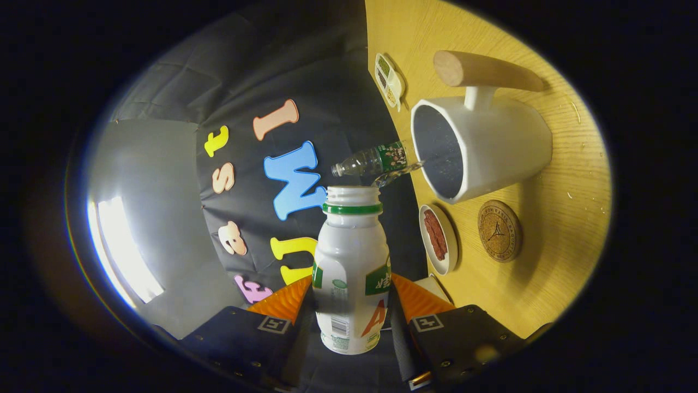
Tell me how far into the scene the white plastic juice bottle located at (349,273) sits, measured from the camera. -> 94 millimetres
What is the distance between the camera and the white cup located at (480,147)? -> 72 millimetres
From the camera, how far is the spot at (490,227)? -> 187 millimetres
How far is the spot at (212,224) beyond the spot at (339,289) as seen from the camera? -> 748 millimetres
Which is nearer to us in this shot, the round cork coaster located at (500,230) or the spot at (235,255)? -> the round cork coaster located at (500,230)
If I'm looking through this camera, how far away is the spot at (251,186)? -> 783 millimetres
